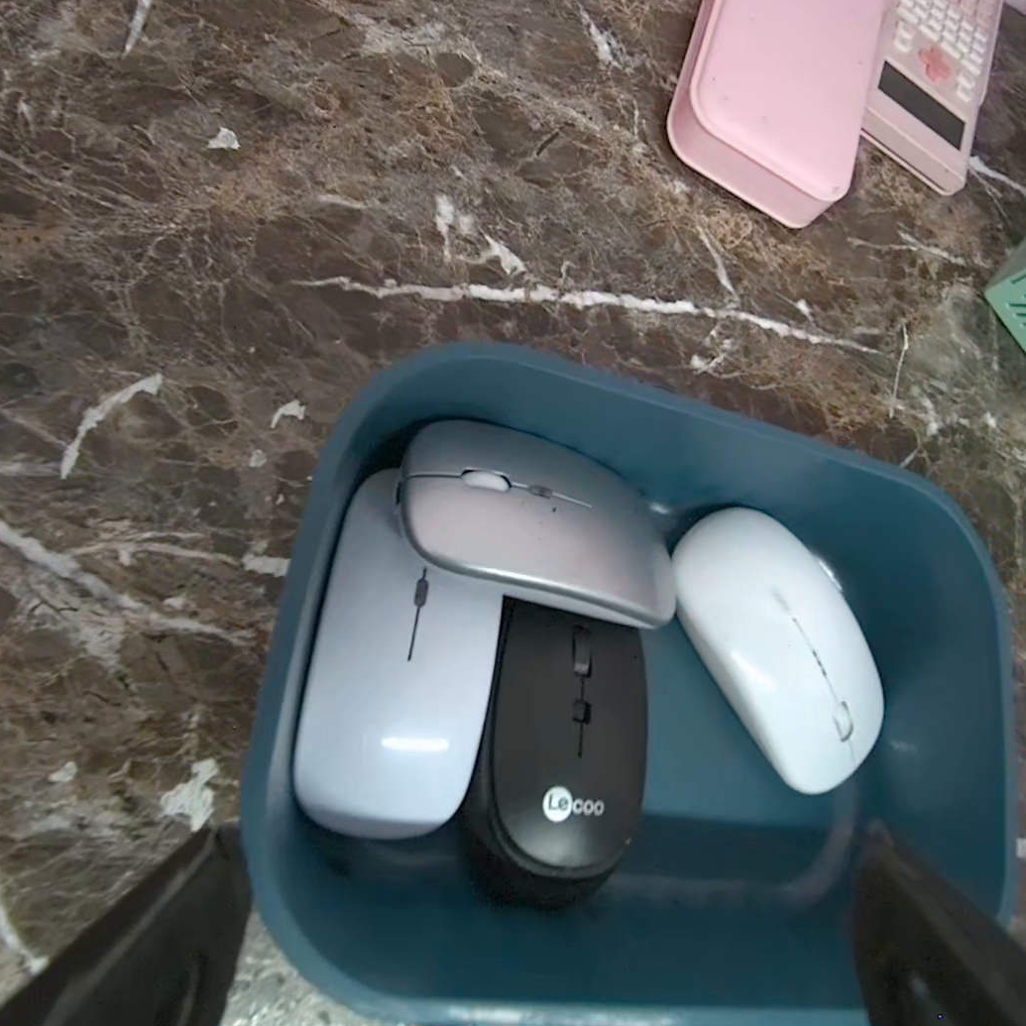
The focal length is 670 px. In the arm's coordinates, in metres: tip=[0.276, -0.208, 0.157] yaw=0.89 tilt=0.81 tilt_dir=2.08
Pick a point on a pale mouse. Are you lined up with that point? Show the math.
Pale mouse: pixel (387, 676)
Spot straight below the gripper: (406, 770)
Error right in the picture ≈ -0.008 m
Error up in the picture ≈ 0.026 m
Picture right, in the arm's axes = (cos(yaw), sin(yaw)) = (cos(0.89), sin(0.89)) = (0.629, 0.777)
Picture up, in the arm's axes = (-sin(yaw), cos(yaw)) = (-0.777, 0.629)
Move = error right × picture right + error up × picture up = -0.008 × (0.629, 0.777) + 0.026 × (-0.777, 0.629) = (-0.025, 0.010) m
Target = tip + move = (0.276, -0.208) + (-0.025, 0.010) = (0.251, -0.198) m
Length of the move = √((-0.025)² + 0.010²) = 0.027 m
Lined up (within 0.02 m)? 0.027 ≥ 0.02, so no
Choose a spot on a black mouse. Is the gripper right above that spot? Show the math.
Black mouse: pixel (560, 749)
Spot straight below the gripper: (406, 770)
Error right in the picture ≈ 0.047 m
Error up in the picture ≈ 0.004 m
Picture right, in the arm's axes = (cos(yaw), sin(yaw)) = (cos(0.89), sin(0.89)) = (0.629, 0.777)
Picture up, in the arm's axes = (-sin(yaw), cos(yaw)) = (-0.777, 0.629)
Move = error right × picture right + error up × picture up = 0.047 × (0.629, 0.777) + 0.004 × (-0.777, 0.629) = (0.026, 0.039) m
Target = tip + move = (0.276, -0.208) + (0.026, 0.039) = (0.302, -0.169) m
Length of the move = √(0.026² + 0.039²) = 0.047 m
Lined up (within 0.02 m)? 0.047 ≥ 0.02, so no
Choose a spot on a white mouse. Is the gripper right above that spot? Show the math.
White mouse: pixel (778, 645)
Spot straight below the gripper: (406, 770)
Error right in the picture ≈ 0.132 m
Error up in the picture ≈ 0.035 m
Picture right, in the arm's axes = (cos(yaw), sin(yaw)) = (cos(0.89), sin(0.89)) = (0.629, 0.777)
Picture up, in the arm's axes = (-sin(yaw), cos(yaw)) = (-0.777, 0.629)
Move = error right × picture right + error up × picture up = 0.132 × (0.629, 0.777) + 0.035 × (-0.777, 0.629) = (0.056, 0.125) m
Target = tip + move = (0.276, -0.208) + (0.056, 0.125) = (0.332, -0.083) m
Length of the move = √(0.056² + 0.125²) = 0.137 m
Lined up (within 0.02 m)? 0.137 ≥ 0.02, so no
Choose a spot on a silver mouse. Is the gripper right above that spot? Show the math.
Silver mouse: pixel (530, 531)
Spot straight below the gripper: (406, 770)
Error right in the picture ≈ 0.032 m
Error up in the picture ≈ 0.067 m
Picture right, in the arm's axes = (cos(yaw), sin(yaw)) = (cos(0.89), sin(0.89)) = (0.629, 0.777)
Picture up, in the arm's axes = (-sin(yaw), cos(yaw)) = (-0.777, 0.629)
Move = error right × picture right + error up × picture up = 0.032 × (0.629, 0.777) + 0.067 × (-0.777, 0.629) = (-0.032, 0.067) m
Target = tip + move = (0.276, -0.208) + (-0.032, 0.067) = (0.244, -0.141) m
Length of the move = √((-0.032)² + 0.067²) = 0.074 m
Lined up (within 0.02 m)? 0.074 ≥ 0.02, so no
